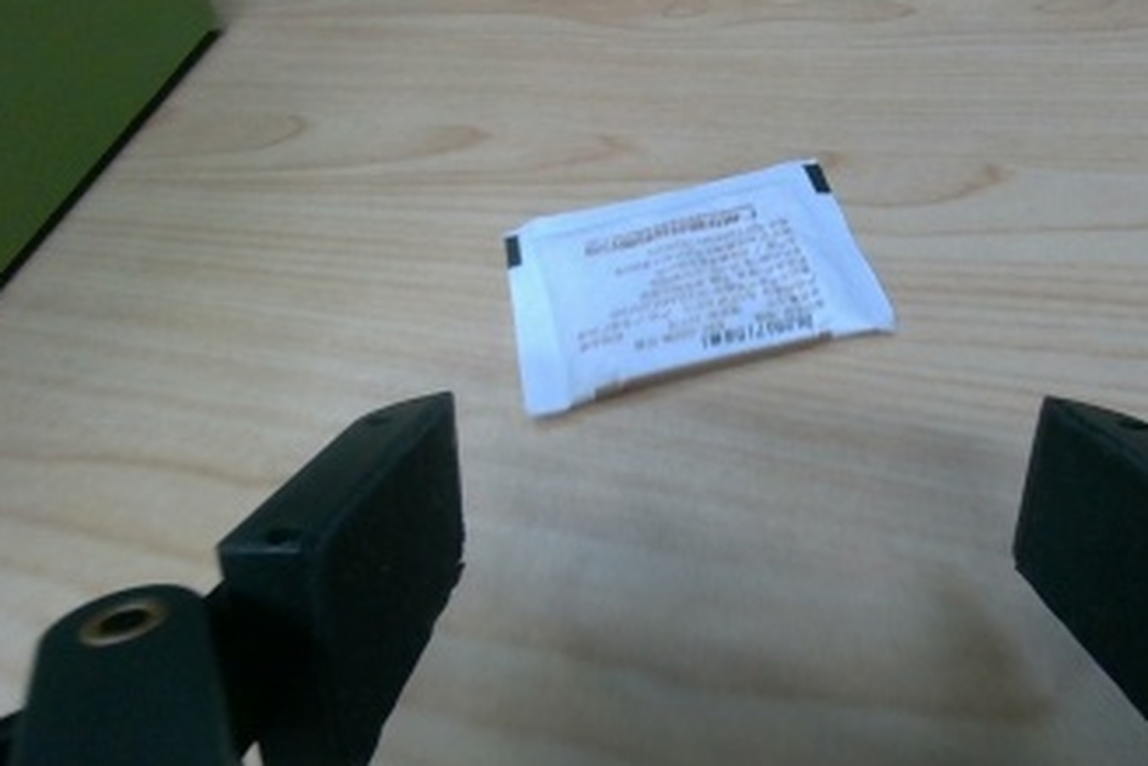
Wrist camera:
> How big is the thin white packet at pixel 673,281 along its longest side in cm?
I'd guess 6.8 cm.
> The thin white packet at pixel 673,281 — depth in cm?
14.8 cm.
